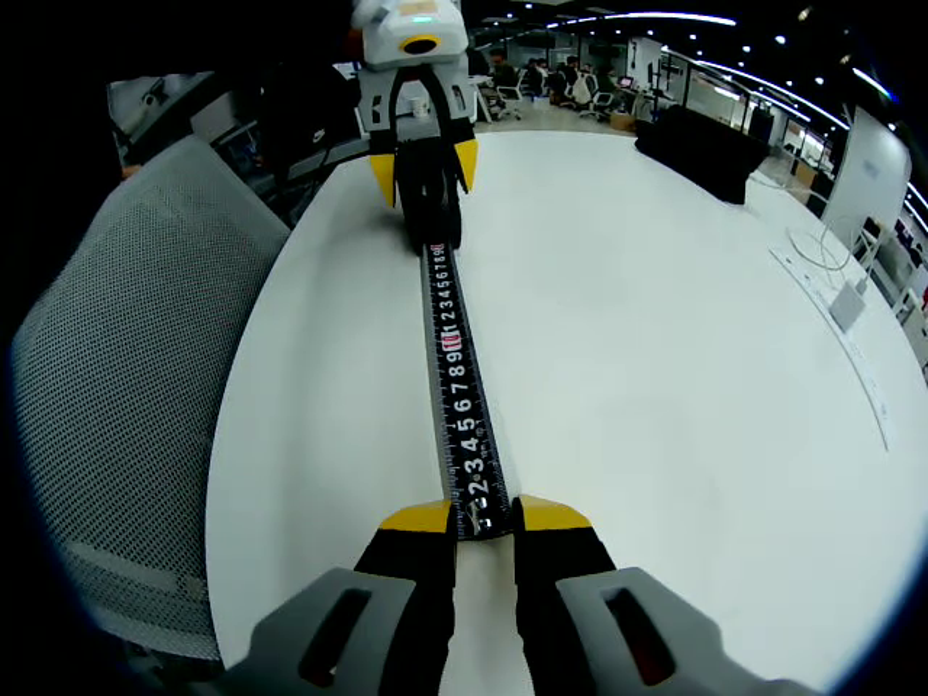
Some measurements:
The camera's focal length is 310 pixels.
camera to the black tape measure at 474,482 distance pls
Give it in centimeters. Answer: around 12.4 centimeters
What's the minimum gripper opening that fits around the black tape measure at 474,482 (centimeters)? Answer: around 2.4 centimeters
